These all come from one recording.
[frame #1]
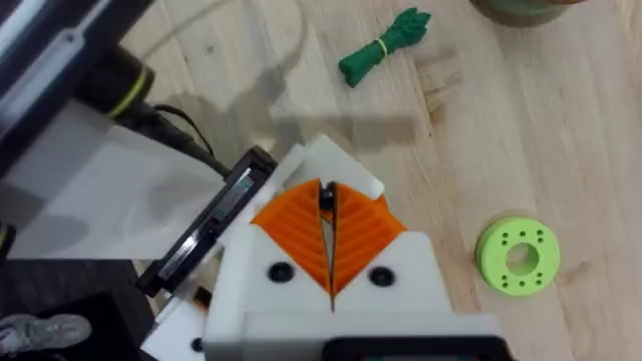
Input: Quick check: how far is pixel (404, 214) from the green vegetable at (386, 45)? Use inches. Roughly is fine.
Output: 7 in
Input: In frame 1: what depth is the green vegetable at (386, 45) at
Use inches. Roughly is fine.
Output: 14 in
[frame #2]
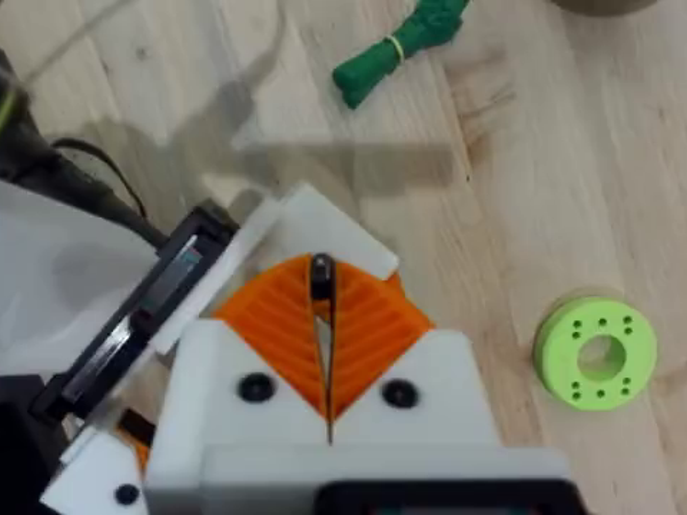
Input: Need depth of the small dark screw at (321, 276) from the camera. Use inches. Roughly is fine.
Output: 7 in
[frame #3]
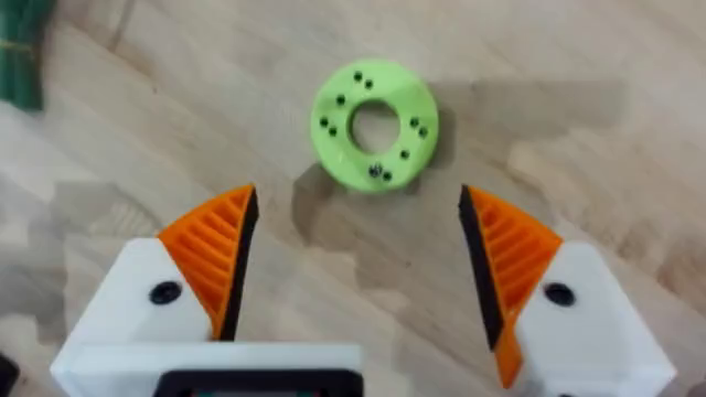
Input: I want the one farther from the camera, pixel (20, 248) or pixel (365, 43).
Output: pixel (20, 248)
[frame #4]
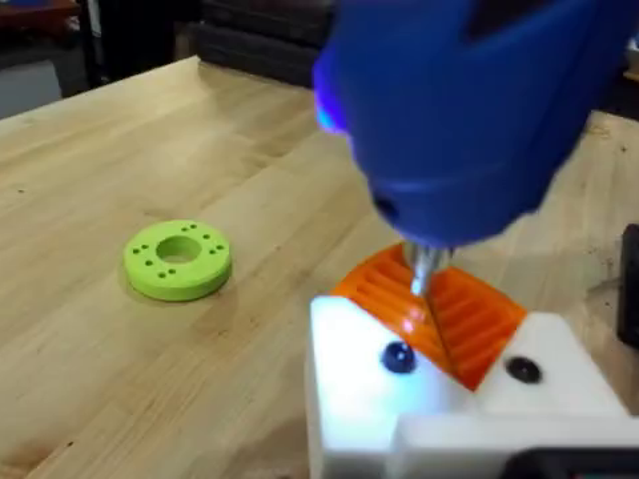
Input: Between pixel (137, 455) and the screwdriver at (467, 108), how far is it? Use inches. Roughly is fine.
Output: 11 in
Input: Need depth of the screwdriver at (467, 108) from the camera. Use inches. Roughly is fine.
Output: 3 in
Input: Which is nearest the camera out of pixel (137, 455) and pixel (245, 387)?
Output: pixel (137, 455)
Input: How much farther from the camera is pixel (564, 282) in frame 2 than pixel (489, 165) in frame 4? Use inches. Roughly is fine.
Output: 13 in
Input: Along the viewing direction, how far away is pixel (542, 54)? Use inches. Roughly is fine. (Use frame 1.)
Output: 16 in
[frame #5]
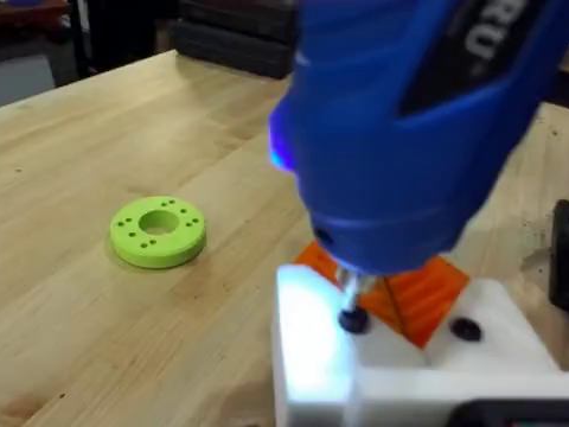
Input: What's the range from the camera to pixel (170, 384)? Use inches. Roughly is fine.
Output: 12 in
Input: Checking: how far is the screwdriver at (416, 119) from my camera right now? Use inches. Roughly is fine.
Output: 4 in
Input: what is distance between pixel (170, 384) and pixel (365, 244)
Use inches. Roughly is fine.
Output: 9 in
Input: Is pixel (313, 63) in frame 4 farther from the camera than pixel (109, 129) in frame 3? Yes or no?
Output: yes
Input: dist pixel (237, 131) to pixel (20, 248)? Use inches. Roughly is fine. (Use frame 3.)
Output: 9 in
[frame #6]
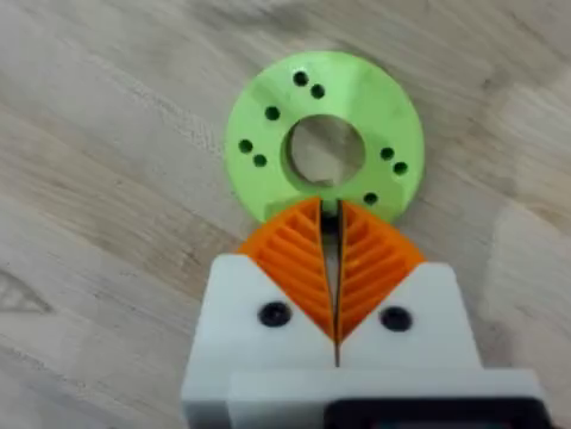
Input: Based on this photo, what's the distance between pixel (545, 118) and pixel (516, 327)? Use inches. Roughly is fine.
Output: 4 in
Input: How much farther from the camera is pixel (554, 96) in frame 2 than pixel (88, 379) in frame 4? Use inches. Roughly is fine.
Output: 3 in
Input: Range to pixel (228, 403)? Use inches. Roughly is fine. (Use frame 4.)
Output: 13 in
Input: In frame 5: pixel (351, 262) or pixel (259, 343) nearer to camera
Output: pixel (351, 262)
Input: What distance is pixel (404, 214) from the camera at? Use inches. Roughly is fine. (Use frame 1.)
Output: 16 in
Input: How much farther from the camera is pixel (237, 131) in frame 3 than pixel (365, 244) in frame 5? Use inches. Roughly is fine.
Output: 8 in
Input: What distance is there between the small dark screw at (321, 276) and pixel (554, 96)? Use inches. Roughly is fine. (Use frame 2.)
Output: 11 in
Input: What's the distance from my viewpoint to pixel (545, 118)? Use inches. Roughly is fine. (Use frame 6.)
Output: 8 in
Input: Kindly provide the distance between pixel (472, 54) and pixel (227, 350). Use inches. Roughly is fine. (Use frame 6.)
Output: 7 in
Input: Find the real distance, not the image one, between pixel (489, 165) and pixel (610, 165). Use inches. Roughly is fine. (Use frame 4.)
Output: 28 in
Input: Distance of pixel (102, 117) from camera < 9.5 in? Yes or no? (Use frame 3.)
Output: no
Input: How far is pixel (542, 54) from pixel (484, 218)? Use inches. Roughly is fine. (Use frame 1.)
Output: 7 in
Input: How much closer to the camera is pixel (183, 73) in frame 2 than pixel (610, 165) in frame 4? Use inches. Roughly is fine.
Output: 13 in
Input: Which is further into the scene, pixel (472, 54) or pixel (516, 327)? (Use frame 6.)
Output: pixel (516, 327)
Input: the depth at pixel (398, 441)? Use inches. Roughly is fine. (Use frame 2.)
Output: 5 in
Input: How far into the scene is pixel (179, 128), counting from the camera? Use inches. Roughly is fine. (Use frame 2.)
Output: 14 in
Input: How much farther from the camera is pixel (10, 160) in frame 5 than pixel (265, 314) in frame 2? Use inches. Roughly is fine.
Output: 12 in
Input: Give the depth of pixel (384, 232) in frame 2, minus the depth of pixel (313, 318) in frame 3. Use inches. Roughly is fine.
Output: 3 in
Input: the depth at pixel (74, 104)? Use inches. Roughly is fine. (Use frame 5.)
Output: 24 in
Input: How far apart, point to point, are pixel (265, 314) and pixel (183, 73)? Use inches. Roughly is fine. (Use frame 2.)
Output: 10 in
